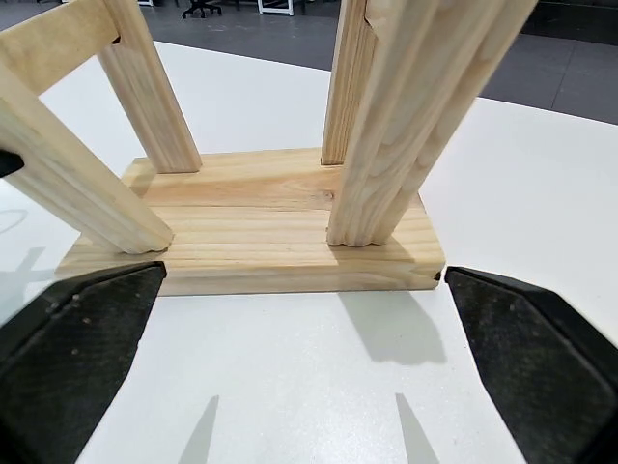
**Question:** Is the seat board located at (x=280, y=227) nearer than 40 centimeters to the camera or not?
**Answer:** Yes.

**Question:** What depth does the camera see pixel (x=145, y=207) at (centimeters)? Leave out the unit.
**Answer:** 17

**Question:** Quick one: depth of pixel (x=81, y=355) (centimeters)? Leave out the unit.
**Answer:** 6

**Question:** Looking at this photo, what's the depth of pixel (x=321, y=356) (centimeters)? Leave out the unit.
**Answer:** 16

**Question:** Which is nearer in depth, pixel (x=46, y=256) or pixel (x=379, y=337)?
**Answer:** pixel (x=379, y=337)

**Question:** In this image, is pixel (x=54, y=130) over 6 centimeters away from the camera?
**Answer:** Yes.

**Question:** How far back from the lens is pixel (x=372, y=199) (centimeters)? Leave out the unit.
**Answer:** 14

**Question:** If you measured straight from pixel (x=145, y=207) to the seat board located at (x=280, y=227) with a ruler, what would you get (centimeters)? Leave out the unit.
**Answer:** 8

